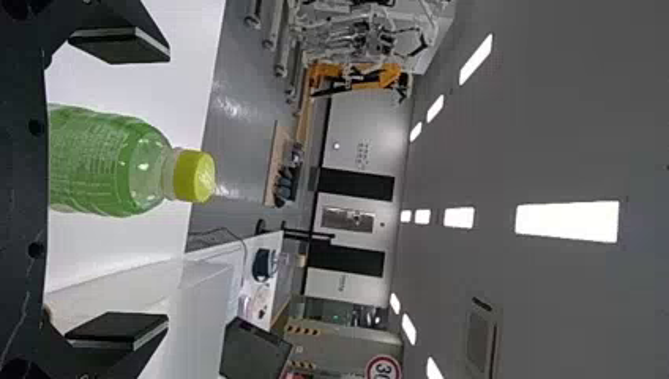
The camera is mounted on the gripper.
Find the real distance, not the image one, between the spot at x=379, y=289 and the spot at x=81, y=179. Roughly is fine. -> Around 8.3 m.
